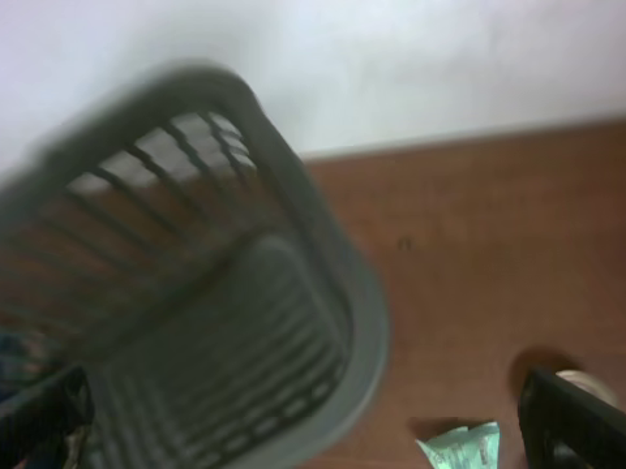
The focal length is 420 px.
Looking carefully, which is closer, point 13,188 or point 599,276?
point 13,188

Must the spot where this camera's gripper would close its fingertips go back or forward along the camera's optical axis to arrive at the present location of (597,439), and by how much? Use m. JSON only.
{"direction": "back", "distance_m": 0.025}

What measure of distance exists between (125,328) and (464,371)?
1.372 ft

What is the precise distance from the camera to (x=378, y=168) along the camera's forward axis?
592 mm

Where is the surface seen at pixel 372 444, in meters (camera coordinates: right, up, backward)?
(0.065, -0.230, -0.461)

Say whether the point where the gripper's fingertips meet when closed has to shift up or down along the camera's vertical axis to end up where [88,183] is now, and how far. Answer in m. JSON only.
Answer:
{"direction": "up", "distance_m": 0.087}

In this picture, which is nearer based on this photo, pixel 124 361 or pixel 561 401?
pixel 561 401

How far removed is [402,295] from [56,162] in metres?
0.398

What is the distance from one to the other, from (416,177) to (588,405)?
1.702 feet

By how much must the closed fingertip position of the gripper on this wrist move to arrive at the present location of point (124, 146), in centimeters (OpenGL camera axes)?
(-17.1, 11.5, -28.8)

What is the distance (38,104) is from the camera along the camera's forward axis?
51.2cm

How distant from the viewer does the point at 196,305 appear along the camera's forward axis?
53.4 cm

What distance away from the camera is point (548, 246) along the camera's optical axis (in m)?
0.499

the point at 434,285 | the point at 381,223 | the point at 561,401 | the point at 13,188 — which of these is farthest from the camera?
the point at 381,223

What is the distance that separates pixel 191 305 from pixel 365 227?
24.7cm

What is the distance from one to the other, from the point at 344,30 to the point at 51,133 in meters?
0.417

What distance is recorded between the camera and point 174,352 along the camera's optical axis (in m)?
0.516

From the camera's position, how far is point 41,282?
0.503 meters

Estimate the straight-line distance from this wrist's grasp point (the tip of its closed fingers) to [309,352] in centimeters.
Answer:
39.5

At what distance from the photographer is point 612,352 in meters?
0.443

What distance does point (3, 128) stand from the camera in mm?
555

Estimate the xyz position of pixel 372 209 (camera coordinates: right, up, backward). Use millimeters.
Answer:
(80, 34, -570)

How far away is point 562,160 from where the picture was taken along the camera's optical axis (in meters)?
0.536

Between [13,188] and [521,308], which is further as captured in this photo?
[521,308]

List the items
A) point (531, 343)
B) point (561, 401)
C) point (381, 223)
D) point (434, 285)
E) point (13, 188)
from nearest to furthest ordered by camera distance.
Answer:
point (561, 401) < point (13, 188) < point (531, 343) < point (434, 285) < point (381, 223)

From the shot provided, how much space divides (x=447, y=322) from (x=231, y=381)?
0.259m

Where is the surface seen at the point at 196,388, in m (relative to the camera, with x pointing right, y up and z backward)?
(-0.136, -0.181, -0.493)
